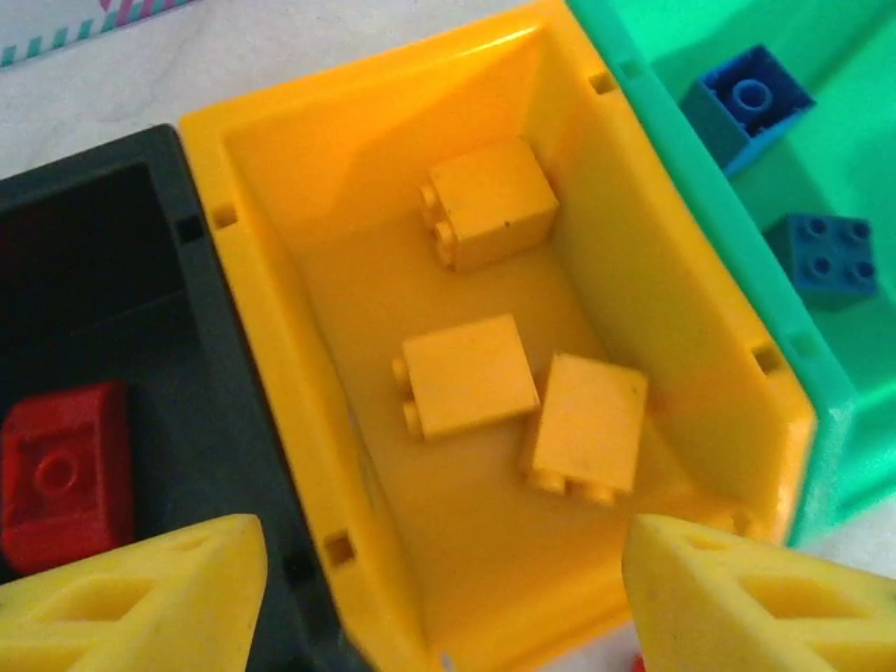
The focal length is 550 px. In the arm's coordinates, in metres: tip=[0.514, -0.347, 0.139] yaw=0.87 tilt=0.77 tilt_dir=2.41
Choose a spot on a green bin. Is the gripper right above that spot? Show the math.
Green bin: pixel (728, 238)
Going straight down, the gripper lands at: (433, 531)
Error right in the image ~ 0.077 m
Error up in the image ~ 0.074 m
Image right, in the arm's axes = (cos(yaw), sin(yaw)) = (cos(0.87), sin(0.87)) = (0.645, 0.764)
Image up, in the arm's axes = (-sin(yaw), cos(yaw)) = (-0.764, 0.645)
Move = error right * image right + error up * image up = 0.077 * (0.645, 0.764) + 0.074 * (-0.764, 0.645) = (-0.007, 0.107) m
Goal = tip + move = (0.514, -0.347) + (-0.007, 0.107) = (0.507, -0.240) m
Distance to move = sqrt((-0.007)**2 + 0.107**2) = 0.107 m
Lined up (within 0.02 m)? 0.107 >= 0.02, so no
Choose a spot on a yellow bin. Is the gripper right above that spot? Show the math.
Yellow bin: pixel (658, 238)
Going straight down, the gripper lands at: (433, 531)
Error right in the image ~ 0.061 m
Error up in the image ~ 0.076 m
Image right, in the arm's axes = (cos(yaw), sin(yaw)) = (cos(0.87), sin(0.87)) = (0.645, 0.764)
Image up, in the arm's axes = (-sin(yaw), cos(yaw)) = (-0.764, 0.645)
Move = error right * image right + error up * image up = 0.061 * (0.645, 0.764) + 0.076 * (-0.764, 0.645) = (-0.019, 0.096) m
Goal = tip + move = (0.514, -0.347) + (-0.019, 0.096) = (0.495, -0.251) m
Distance to move = sqrt((-0.019)**2 + 0.096**2) = 0.098 m
Lined up (within 0.02 m)? 0.098 >= 0.02, so no
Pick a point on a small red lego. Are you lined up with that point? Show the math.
Small red lego: pixel (63, 478)
Going straight down, the gripper lands at: (433, 531)
Error right in the image ~ -0.122 m
Error up in the image ~ 0.017 m
Image right, in the arm's axes = (cos(yaw), sin(yaw)) = (cos(0.87), sin(0.87)) = (0.645, 0.764)
Image up, in the arm's axes = (-sin(yaw), cos(yaw)) = (-0.764, 0.645)
Move = error right * image right + error up * image up = -0.122 * (0.645, 0.764) + 0.017 * (-0.764, 0.645) = (-0.092, -0.082) m
Goal = tip + move = (0.514, -0.347) + (-0.092, -0.082) = (0.422, -0.429) m
Distance to move = sqrt((-0.092)**2 + (-0.082)**2) = 0.123 m
Lined up (within 0.02 m)? 0.123 >= 0.02, so no
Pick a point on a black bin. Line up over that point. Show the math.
Black bin: pixel (128, 268)
Going straight down, the gripper lands at: (433, 531)
Error right in the image ~ -0.106 m
Error up in the image ~ 0.087 m
Image right, in the arm's axes = (cos(yaw), sin(yaw)) = (cos(0.87), sin(0.87)) = (0.645, 0.764)
Image up, in the arm's axes = (-sin(yaw), cos(yaw)) = (-0.764, 0.645)
Move = error right * image right + error up * image up = -0.106 * (0.645, 0.764) + 0.087 * (-0.764, 0.645) = (-0.135, -0.025) m
Goal = tip + move = (0.514, -0.347) + (-0.135, -0.025) = (0.379, -0.372) m
Distance to move = sqrt((-0.135)**2 + (-0.025)**2) = 0.137 m
Lined up already (within 0.02 m)? 0.137 >= 0.02, so no
